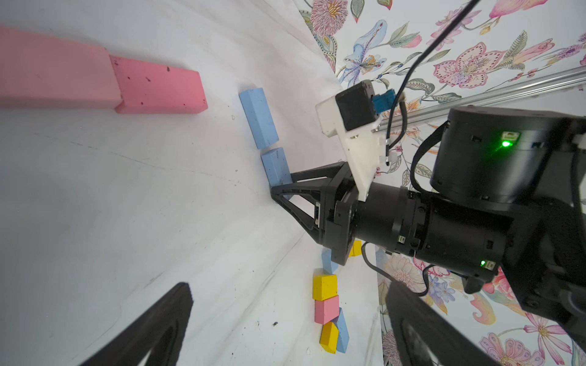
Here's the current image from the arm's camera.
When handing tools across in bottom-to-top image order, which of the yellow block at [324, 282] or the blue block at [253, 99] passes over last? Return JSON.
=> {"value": "the blue block"}
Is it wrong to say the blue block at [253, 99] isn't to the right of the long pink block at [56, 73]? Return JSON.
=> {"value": "yes"}
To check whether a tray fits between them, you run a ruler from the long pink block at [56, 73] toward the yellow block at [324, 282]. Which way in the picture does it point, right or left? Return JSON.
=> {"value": "right"}
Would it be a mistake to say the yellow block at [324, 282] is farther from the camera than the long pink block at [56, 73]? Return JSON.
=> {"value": "no"}
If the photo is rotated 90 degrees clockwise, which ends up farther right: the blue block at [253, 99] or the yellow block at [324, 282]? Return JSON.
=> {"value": "the blue block"}
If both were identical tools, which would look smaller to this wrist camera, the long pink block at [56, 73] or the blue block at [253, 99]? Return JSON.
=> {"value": "the blue block"}
